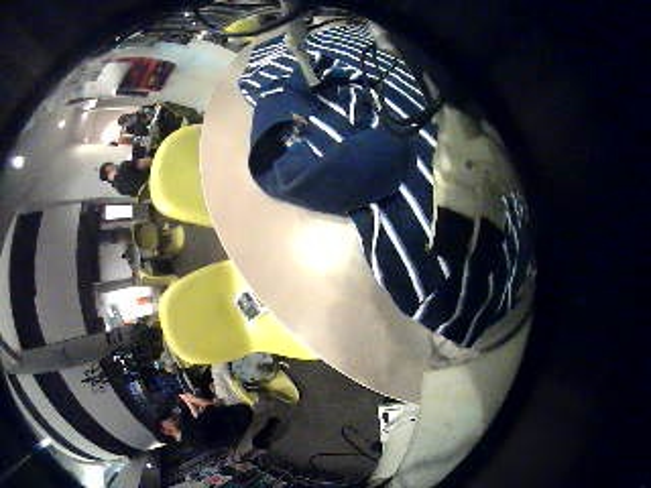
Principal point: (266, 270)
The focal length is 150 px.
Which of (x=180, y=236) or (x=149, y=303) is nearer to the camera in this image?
(x=180, y=236)

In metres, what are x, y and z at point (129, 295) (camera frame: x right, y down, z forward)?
(-5.431, 1.022, 4.802)

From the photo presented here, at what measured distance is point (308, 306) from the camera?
166 mm

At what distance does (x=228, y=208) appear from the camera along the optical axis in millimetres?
234

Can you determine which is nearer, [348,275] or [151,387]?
[348,275]

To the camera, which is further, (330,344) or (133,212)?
(133,212)

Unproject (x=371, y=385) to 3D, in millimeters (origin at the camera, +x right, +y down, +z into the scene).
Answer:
(118, 128, 119)

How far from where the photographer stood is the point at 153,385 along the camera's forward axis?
360.4 cm

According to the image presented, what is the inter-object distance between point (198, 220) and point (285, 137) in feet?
1.207

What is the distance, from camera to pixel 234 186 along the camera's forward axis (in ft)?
0.714

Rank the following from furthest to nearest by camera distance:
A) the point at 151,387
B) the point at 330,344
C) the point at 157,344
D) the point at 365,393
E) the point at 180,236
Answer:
the point at 151,387
the point at 157,344
the point at 180,236
the point at 365,393
the point at 330,344

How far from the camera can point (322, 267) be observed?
0.488 ft

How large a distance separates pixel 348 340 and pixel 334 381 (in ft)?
3.942

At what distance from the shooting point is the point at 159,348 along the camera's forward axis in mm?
2958

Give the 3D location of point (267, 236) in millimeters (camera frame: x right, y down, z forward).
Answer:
(4, -43, 191)

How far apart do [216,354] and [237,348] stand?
0.105m

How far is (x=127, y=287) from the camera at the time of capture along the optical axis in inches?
193.06

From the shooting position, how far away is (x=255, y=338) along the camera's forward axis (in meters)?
0.728

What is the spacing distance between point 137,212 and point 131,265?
196.3cm

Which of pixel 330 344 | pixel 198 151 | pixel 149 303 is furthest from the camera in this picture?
pixel 149 303

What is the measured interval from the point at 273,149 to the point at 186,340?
2.390 feet

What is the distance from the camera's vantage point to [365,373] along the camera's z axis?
4.93 inches

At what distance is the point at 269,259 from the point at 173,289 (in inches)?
22.75
